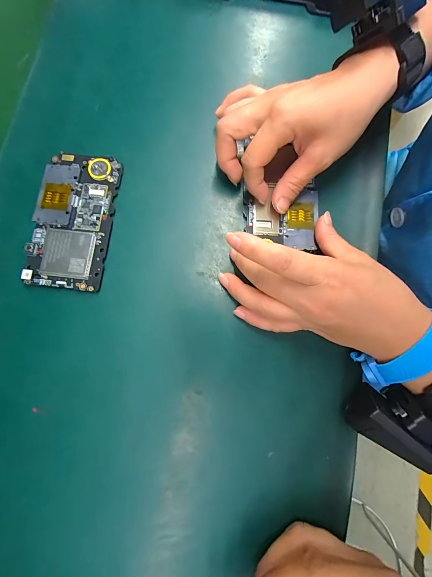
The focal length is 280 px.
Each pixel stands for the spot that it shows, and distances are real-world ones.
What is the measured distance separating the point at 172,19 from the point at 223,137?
19.3 cm

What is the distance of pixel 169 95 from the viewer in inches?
11.93

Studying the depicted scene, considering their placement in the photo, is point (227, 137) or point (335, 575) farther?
point (227, 137)

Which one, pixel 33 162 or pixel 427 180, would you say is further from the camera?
pixel 33 162

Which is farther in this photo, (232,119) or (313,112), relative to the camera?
(232,119)

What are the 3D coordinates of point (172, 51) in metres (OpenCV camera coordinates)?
(-0.046, -0.256, 0.304)

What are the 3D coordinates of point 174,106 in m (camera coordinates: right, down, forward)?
(-0.044, -0.196, 0.304)

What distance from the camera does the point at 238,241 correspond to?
0.19m

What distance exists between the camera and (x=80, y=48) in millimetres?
281

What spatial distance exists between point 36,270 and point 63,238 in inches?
1.39

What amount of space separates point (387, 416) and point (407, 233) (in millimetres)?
158

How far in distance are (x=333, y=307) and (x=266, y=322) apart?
5.5cm

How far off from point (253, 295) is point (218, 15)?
0.32 metres

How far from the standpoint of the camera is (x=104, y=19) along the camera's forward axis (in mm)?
293

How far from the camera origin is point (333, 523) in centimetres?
20.8

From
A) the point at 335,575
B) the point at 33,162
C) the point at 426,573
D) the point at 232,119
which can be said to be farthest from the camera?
the point at 426,573

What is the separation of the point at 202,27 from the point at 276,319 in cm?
32.7

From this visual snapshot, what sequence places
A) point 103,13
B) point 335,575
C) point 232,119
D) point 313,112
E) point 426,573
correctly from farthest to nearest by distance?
1. point 426,573
2. point 103,13
3. point 232,119
4. point 313,112
5. point 335,575

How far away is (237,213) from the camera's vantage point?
26.1 cm

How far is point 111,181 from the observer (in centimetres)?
26.1

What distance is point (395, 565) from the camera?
68.7cm

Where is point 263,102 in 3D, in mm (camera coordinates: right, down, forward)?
(36, -139, 210)

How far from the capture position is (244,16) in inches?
12.17
